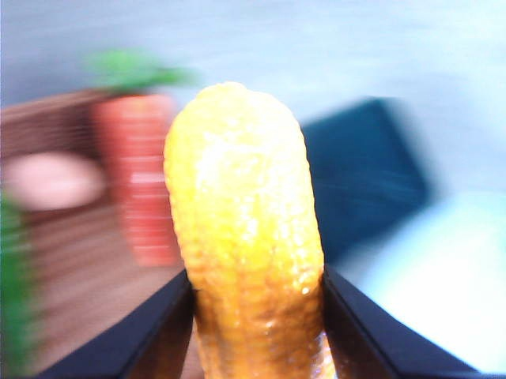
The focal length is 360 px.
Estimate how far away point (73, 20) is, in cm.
36.3
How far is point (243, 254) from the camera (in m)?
0.093
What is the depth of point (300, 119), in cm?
42.1
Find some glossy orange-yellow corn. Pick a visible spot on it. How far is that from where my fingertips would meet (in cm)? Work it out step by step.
Where the fingertips would meet: at (261, 276), depth ≈ 12.3 cm
Glossy orange-yellow corn: at (238, 177), depth ≈ 9.3 cm
Ahead = object depth - fingertip depth = 9.3 - 12.3 = -3.0 cm
Right of the fingertips ≈ -0.6 cm
Down from the fingertips ≈ -3.3 cm
Distance = √(ahead² + right² + down²) = √((-3.0)² + (-0.6)² + (-3.3)²) = 4.5 cm
